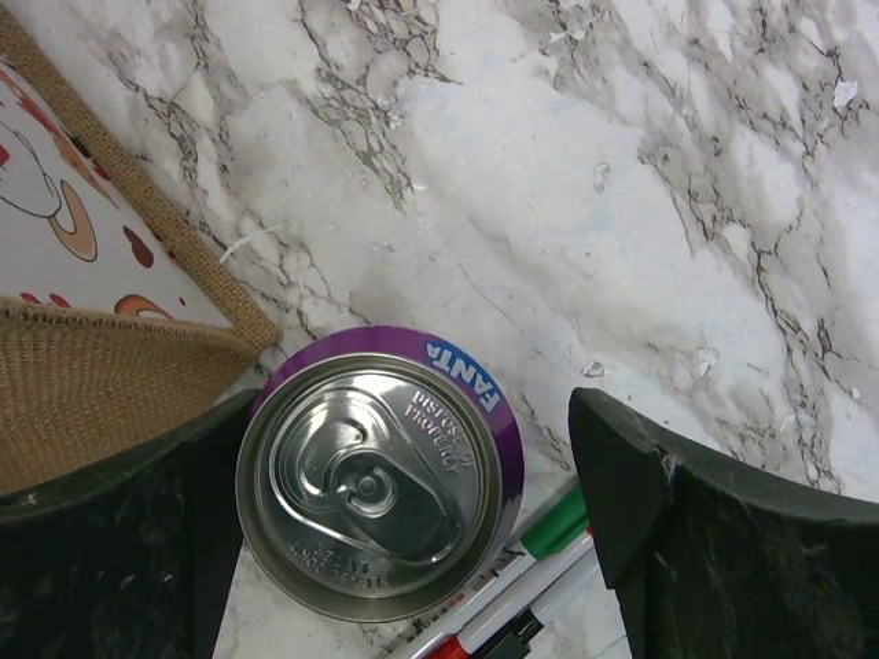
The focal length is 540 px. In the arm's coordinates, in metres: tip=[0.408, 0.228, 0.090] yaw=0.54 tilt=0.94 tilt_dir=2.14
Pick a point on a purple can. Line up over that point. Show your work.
Purple can: pixel (378, 481)
Spot straight below the gripper: (417, 398)
Gap right in the picture ≈ -0.005 m
Gap up in the picture ≈ -0.014 m
Picture right, in the arm's axes = (cos(yaw), sin(yaw)) = (cos(0.54), sin(0.54)) = (0.858, 0.514)
Picture up, in the arm's axes = (-sin(yaw), cos(yaw)) = (-0.514, 0.858)
Move = gap right * picture right + gap up * picture up = -0.005 * (0.858, 0.514) + (-0.014) * (-0.514, 0.858) = (0.003, -0.015) m
New position = tip + move = (0.408, 0.228) + (0.003, -0.015) = (0.411, 0.213) m
Length of the move = sqrt(0.003^2 + (-0.015)^2) = 0.015 m
Lined up before moving (within 0.02 m)? 0.015 < 0.02, so yes
